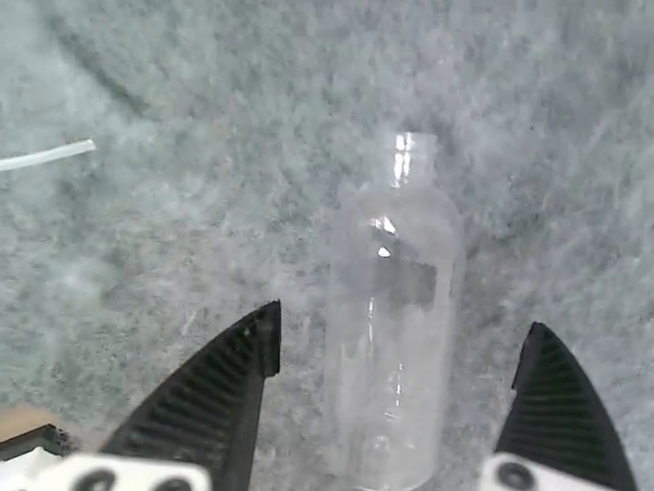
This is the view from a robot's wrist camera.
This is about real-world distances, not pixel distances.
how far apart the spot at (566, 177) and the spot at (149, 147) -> 15.0 centimetres
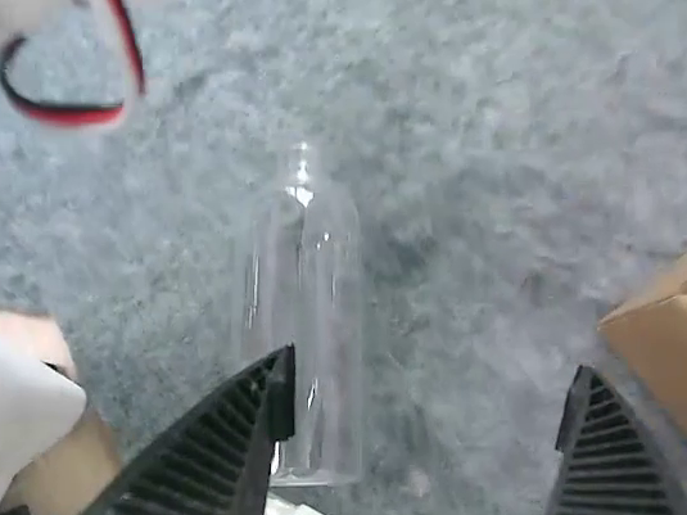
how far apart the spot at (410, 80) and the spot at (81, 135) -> 13.8 centimetres
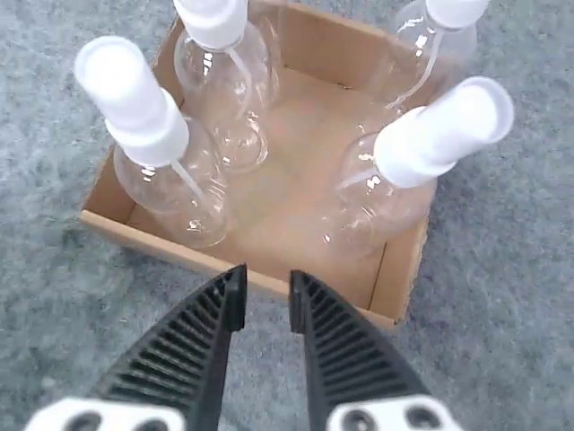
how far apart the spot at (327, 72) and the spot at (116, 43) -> 19.3 centimetres
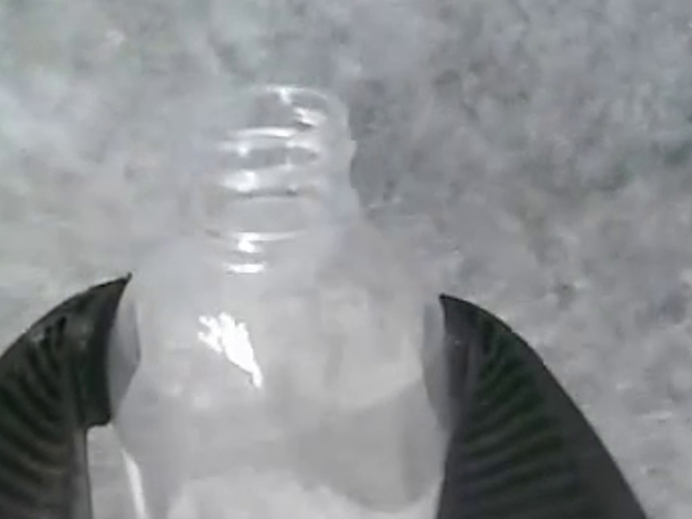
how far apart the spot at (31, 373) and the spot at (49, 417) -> 0.8 centimetres
